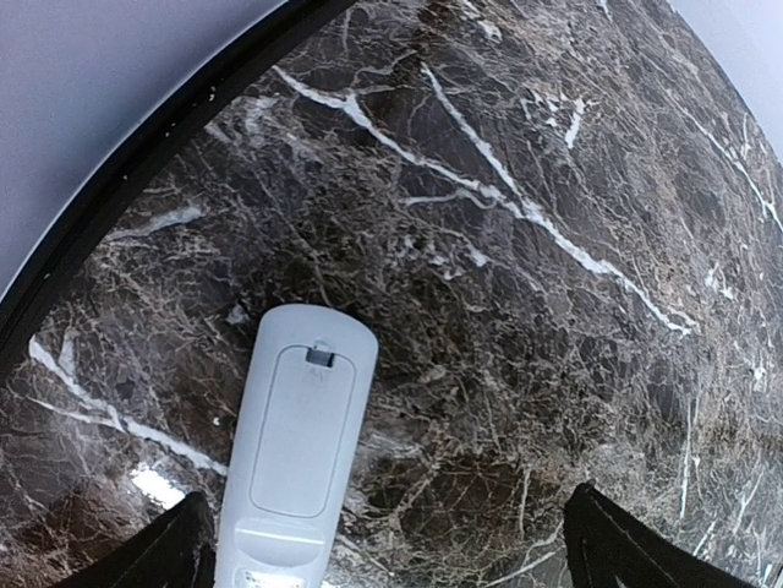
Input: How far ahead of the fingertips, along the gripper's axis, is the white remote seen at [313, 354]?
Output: about 6.0 centimetres
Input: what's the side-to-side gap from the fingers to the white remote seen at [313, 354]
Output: 2.6 centimetres left
